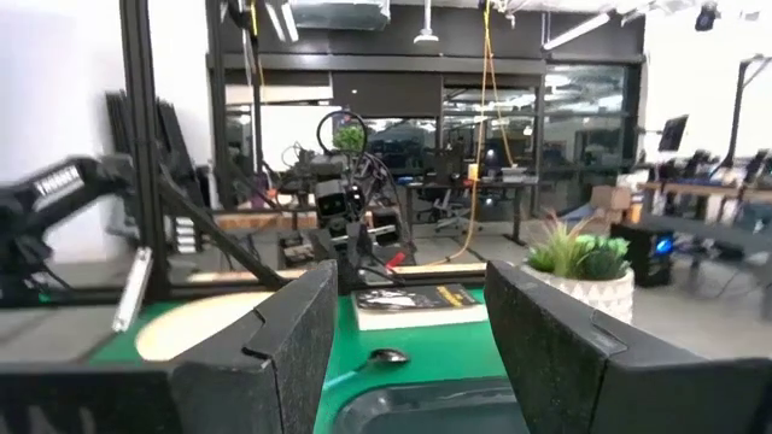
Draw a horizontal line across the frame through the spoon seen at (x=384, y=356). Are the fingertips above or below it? above
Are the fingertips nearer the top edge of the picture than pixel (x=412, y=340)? yes
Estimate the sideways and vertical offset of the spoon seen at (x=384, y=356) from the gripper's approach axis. 1.0 centimetres to the left, 29.2 centimetres down
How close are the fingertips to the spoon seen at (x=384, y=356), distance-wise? 43.1 centimetres
